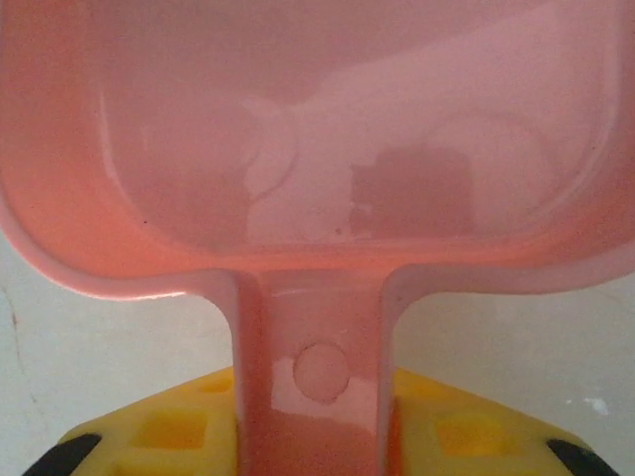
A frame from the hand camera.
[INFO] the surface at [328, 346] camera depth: 7.4 centimetres.
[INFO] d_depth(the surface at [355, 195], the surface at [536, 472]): 4.1 centimetres.
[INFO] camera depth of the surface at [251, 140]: 10.6 centimetres.
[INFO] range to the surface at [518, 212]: 9.8 centimetres.
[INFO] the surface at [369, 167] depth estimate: 10.2 centimetres.
